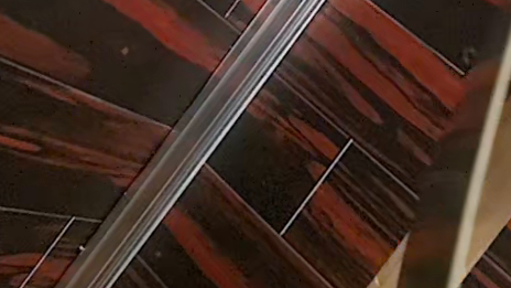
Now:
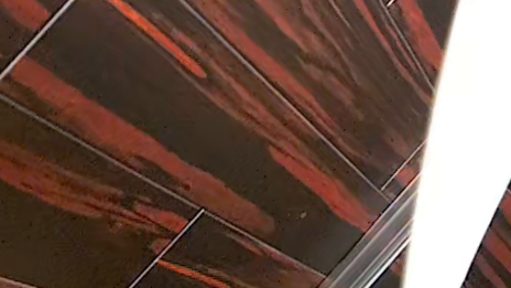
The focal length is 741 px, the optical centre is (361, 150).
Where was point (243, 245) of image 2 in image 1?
[46, 93]
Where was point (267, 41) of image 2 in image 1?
out of view
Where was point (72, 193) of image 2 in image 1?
out of view
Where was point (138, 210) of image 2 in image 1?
out of view
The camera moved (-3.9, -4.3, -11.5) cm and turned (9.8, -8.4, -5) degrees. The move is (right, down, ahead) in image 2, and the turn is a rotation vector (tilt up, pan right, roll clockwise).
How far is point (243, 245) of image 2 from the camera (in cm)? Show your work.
Match in image 1: (46, 93)
Lens distortion: small, but non-square pixels can throw off triangulation
Depth by eye ≈ 69.5 cm
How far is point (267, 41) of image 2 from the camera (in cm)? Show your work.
Match in image 1: out of view, so can't triangulate
Depth by eye ≈ 55.1 cm
